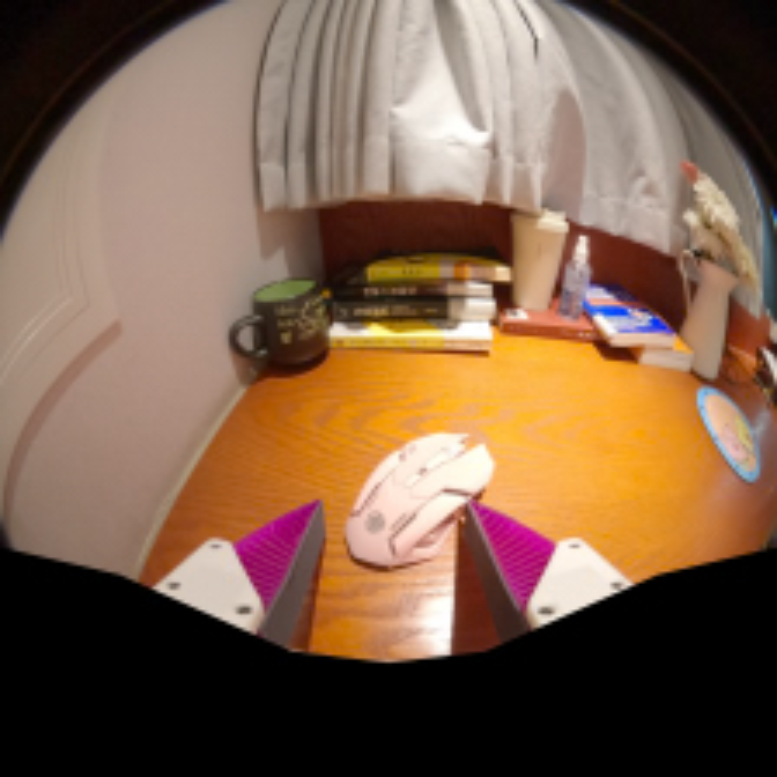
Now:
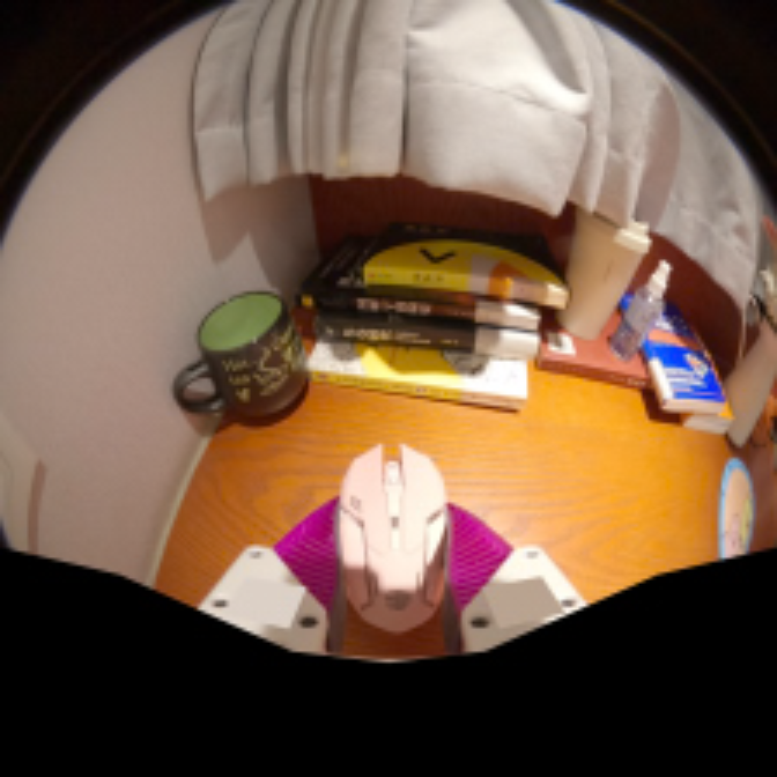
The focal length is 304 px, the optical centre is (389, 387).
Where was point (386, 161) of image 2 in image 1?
[383, 187]
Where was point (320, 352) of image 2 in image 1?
[337, 327]
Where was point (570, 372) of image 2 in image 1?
[529, 334]
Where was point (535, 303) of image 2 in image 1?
[488, 280]
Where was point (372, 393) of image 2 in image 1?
[378, 352]
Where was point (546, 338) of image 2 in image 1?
[504, 311]
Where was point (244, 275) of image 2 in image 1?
[279, 274]
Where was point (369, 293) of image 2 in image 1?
[371, 284]
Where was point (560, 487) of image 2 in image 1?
[530, 393]
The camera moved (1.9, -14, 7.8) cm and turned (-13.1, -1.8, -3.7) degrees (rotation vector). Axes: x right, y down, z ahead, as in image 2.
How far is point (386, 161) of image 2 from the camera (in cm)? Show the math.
Same point in image 1: (383, 187)
Lens distortion: too large to triangulate
Estimated depth: about 13.7 cm
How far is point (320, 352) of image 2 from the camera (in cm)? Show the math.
Same point in image 1: (337, 327)
Lens distortion: small
Without the rotation = (337, 327) rotated by (13.1, 1.8, 3.7) degrees = (350, 247)
Shift in y = 247 - 352 = -105 px
Pixels from centre = 247 - 387 = -140 px
Depth = (focal length * move down - pixels from centre * move ahead) / shift = (304 * (-14) - (-140) * 7.8) / (-105) = (-4256 - (-1092)) / (-105) = -3164 / (-105) = 30.1 cm
